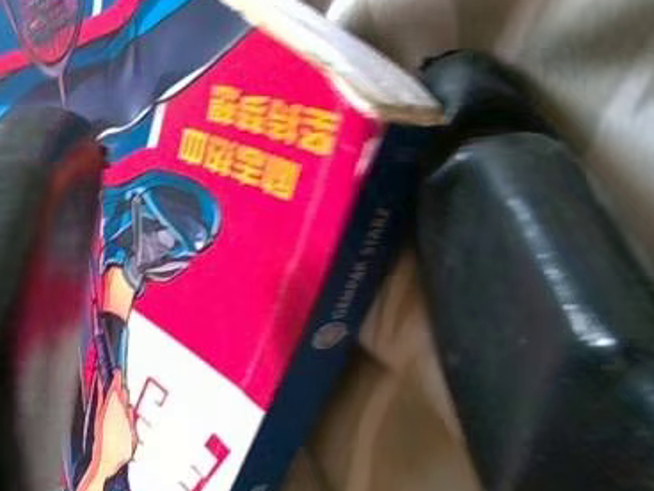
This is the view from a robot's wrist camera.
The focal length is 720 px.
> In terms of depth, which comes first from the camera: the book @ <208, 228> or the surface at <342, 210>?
surface at <342, 210>
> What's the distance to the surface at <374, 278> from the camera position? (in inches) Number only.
3.9
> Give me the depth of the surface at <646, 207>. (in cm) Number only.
8.1
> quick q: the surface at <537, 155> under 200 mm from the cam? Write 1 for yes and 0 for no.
1
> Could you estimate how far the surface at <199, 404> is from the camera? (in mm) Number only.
119
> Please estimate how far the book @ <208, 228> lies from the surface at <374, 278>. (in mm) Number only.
29
